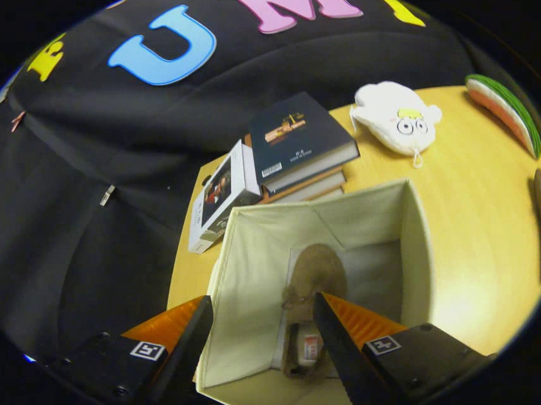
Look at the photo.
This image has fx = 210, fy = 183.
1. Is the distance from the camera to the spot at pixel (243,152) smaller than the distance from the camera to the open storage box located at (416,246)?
No.
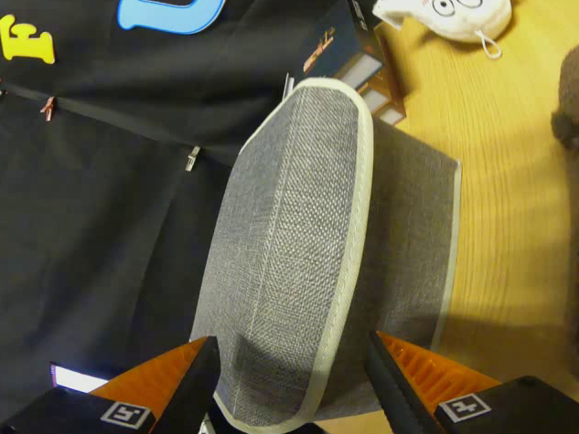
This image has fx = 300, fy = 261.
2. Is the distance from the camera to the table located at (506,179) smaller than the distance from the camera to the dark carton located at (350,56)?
Yes.
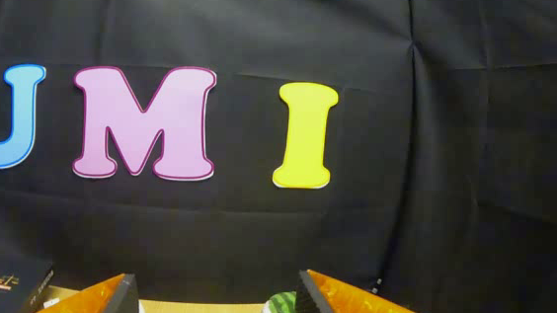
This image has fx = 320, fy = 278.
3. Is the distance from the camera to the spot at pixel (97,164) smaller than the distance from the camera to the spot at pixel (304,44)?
Yes.
